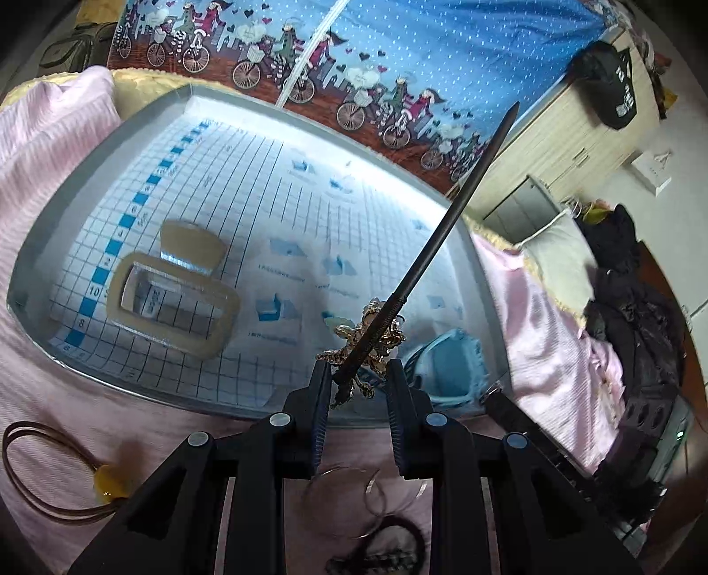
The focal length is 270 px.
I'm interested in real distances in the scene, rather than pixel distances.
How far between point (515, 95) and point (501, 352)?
37.93 inches

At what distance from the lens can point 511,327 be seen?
29.7 cm

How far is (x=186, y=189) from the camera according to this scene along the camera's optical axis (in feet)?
0.488

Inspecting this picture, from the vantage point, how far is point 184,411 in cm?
10.0

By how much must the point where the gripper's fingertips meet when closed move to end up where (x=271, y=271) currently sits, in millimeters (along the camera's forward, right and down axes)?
(32, -52, -52)

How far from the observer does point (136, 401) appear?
0.285 ft

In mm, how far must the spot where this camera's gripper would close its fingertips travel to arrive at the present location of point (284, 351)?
42

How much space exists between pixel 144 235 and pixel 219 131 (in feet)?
0.444

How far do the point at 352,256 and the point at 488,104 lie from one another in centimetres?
91.3

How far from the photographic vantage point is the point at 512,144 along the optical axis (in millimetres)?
866

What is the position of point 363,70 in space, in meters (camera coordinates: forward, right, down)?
(0.589, 0.023, -0.667)

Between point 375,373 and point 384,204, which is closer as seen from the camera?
point 375,373

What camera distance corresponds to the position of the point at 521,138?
2.733ft

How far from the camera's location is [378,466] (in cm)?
13.6

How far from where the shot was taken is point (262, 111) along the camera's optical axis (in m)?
0.205

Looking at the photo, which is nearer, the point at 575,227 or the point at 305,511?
the point at 305,511

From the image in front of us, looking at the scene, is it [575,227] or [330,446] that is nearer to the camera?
[330,446]

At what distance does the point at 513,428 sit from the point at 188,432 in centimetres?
18.5

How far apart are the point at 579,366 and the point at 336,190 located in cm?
51.3

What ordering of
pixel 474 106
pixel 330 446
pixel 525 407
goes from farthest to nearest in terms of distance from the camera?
pixel 474 106
pixel 525 407
pixel 330 446

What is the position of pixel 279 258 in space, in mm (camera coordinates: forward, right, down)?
(171, -49, -26)

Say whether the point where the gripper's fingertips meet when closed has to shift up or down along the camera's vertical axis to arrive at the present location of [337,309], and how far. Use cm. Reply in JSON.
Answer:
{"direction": "up", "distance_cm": 2.8}

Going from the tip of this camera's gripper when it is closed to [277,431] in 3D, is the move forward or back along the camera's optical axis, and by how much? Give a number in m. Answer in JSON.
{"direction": "back", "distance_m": 0.060}

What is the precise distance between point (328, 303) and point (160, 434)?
127 mm

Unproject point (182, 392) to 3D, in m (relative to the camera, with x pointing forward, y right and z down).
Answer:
(0.104, -0.081, 0.045)

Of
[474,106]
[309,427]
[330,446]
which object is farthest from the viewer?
[474,106]

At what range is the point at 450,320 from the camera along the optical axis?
247 millimetres
